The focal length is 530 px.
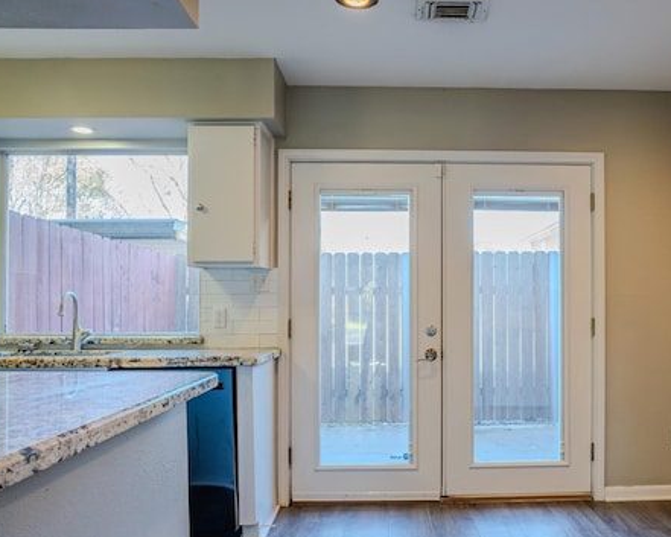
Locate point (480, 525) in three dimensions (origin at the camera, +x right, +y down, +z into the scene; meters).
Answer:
(0.74, 1.31, 2.55)

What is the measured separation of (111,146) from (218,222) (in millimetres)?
949

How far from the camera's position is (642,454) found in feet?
9.31

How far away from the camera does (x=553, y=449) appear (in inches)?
115

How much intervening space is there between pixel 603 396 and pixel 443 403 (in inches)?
36.5

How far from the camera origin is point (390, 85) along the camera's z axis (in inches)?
121

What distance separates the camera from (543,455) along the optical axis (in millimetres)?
2912

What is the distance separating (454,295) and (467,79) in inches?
47.4

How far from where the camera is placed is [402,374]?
3010 millimetres

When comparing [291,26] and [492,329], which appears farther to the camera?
[492,329]

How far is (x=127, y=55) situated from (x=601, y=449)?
3.32 m

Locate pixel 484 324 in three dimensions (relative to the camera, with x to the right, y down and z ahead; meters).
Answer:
(0.87, 0.33, 2.98)

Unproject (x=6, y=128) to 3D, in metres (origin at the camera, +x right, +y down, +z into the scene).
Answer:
(-1.73, -0.73, 3.10)

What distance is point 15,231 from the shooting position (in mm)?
3291

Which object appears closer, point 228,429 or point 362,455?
point 228,429

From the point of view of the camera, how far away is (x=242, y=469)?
251 cm

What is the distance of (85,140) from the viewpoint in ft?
10.7

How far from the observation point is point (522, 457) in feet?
9.58

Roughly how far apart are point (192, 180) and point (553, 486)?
8.56 ft

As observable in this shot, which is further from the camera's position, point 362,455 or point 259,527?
point 362,455

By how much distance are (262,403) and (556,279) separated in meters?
1.80
